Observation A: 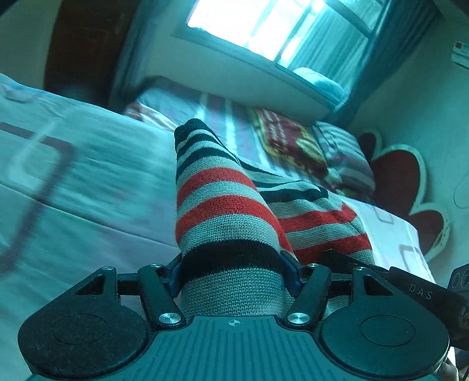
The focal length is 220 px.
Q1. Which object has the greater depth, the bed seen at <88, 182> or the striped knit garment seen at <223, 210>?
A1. The bed

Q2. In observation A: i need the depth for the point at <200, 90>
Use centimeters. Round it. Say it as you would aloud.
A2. One hundred sixty-four centimetres

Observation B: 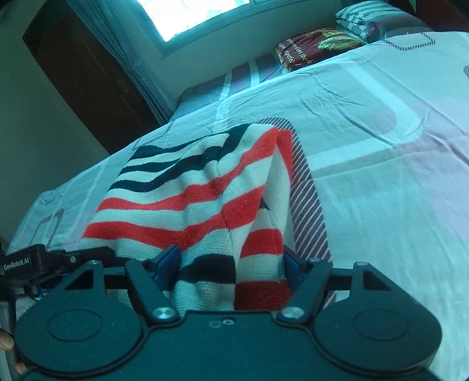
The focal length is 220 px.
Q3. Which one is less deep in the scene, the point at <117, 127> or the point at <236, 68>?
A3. The point at <236, 68>

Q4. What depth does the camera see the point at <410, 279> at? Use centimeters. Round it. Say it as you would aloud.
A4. Nine centimetres

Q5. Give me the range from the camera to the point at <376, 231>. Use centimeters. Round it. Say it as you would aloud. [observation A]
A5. Fifty-eight centimetres

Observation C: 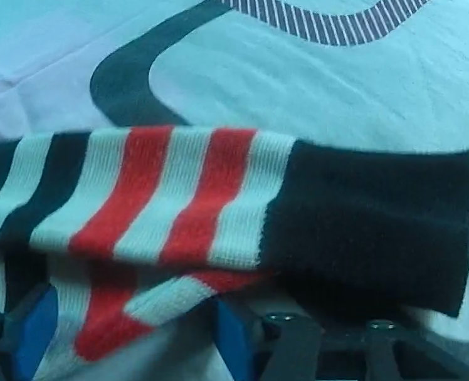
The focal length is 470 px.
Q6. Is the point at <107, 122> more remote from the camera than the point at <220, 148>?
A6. Yes

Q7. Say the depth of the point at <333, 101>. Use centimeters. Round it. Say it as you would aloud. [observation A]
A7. One hundred eighty-four centimetres

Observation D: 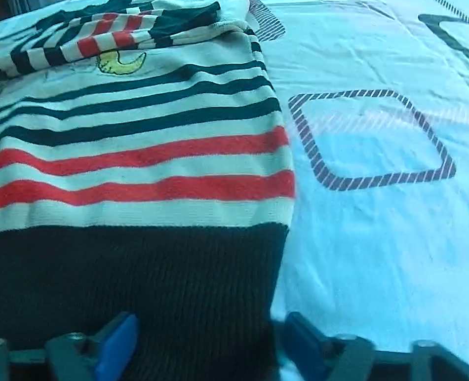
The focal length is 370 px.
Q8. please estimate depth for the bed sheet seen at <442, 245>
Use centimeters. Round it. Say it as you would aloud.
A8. Seventeen centimetres

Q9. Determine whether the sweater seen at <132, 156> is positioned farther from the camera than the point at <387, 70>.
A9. No

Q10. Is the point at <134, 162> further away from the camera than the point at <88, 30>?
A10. No

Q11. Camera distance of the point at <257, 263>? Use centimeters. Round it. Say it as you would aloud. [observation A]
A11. Eleven centimetres

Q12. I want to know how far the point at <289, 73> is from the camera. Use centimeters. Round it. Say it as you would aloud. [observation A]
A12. One hundred sixty-four centimetres

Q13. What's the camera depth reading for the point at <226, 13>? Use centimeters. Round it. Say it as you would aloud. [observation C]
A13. Twenty-five centimetres

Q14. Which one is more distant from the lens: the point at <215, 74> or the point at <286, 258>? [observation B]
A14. The point at <215, 74>

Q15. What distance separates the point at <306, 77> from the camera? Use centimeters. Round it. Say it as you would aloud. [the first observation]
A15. Two hundred four centimetres

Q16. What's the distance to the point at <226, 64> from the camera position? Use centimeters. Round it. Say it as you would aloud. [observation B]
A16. One hundred fifty-three centimetres

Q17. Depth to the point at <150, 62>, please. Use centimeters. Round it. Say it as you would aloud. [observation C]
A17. Twenty-three centimetres

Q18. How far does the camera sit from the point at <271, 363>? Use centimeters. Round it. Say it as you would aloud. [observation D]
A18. Fourteen centimetres

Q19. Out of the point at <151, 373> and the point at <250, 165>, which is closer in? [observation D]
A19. The point at <151, 373>

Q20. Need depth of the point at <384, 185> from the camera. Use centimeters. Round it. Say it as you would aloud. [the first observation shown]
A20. One hundred fifty-six centimetres

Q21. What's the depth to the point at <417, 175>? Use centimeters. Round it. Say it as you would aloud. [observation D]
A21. Twenty-one centimetres

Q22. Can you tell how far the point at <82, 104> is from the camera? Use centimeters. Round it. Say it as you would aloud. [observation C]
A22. Twenty-two centimetres

